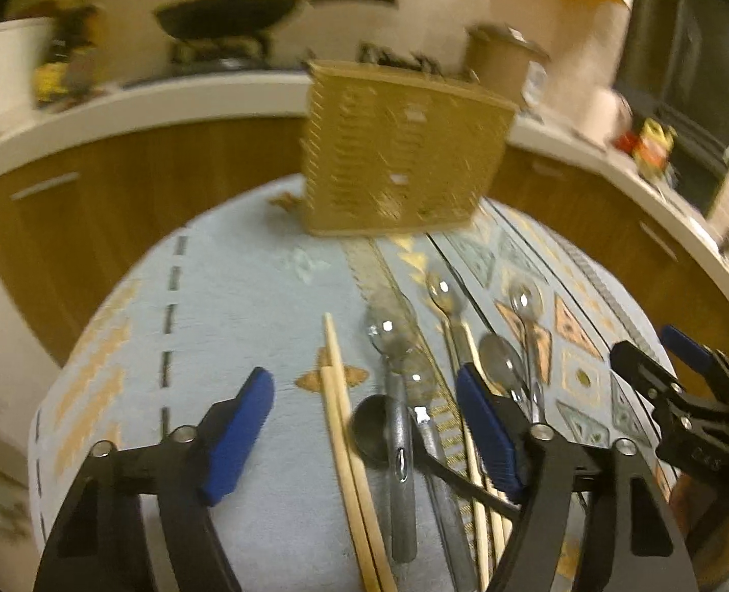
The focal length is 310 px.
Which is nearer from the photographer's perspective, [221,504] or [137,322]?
[221,504]

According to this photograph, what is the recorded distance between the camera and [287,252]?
253mm

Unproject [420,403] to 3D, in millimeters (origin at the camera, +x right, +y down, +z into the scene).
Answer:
(34, 65, 180)

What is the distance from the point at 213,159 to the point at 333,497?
1.359ft

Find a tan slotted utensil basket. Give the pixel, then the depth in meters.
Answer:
(400, 150), 0.235 meters

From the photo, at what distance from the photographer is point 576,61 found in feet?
2.61

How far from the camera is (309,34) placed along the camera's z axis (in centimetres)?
67.3

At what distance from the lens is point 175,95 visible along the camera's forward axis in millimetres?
269

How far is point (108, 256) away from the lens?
38.2 centimetres

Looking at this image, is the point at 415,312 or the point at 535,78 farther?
the point at 535,78

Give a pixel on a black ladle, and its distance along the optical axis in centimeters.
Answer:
(374, 433), 15.4 centimeters

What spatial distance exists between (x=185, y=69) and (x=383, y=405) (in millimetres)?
614

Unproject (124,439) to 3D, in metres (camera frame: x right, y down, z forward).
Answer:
(-0.137, 0.083, 0.127)

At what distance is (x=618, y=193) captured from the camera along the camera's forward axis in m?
0.62

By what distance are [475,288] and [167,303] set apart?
24.8 cm

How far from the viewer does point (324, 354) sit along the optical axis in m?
0.19

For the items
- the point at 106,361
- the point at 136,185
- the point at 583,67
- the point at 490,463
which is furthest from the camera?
the point at 583,67

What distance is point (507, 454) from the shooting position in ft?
0.23

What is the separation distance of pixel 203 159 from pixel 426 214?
305 mm
